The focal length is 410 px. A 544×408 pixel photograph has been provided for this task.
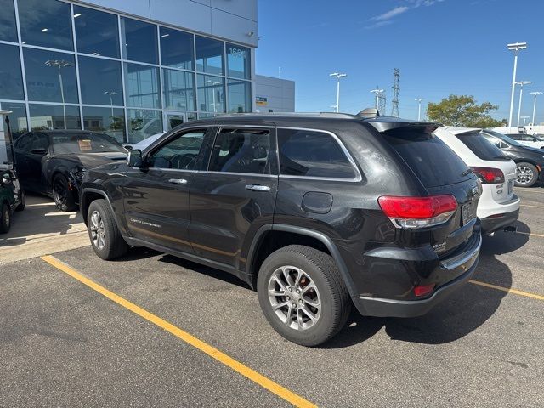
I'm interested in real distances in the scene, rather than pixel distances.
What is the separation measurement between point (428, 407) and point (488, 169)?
147 inches

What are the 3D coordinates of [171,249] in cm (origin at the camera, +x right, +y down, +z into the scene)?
(-106, 48, 433)

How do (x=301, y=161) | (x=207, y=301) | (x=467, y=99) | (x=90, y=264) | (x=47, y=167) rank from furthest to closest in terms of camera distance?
1. (x=467, y=99)
2. (x=47, y=167)
3. (x=90, y=264)
4. (x=207, y=301)
5. (x=301, y=161)

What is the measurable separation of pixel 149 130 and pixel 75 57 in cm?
393

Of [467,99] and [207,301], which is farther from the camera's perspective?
[467,99]

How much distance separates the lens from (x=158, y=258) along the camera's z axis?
17.3 feet

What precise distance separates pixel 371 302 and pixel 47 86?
14478 millimetres

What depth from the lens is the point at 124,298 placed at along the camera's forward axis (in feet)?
13.4

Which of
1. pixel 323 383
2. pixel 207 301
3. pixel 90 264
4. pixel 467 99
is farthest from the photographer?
pixel 467 99

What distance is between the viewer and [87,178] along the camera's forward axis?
527cm

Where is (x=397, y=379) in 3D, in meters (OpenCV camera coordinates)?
(0.86, 1.20, 2.80)

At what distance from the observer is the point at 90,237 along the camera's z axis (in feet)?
17.6

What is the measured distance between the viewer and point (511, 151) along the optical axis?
1249 centimetres

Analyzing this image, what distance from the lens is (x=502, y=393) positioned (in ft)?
8.66

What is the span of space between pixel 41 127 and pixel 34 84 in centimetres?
139

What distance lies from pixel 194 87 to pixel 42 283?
16.0 m

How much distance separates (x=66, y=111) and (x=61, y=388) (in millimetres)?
13715

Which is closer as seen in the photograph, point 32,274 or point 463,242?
point 463,242

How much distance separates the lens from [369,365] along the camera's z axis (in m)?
2.96

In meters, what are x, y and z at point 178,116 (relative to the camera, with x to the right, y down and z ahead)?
(-4.23, -3.93, 18.50)

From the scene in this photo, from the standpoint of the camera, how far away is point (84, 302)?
13.1 feet

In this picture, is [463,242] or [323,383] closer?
[323,383]

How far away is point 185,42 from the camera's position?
18484mm
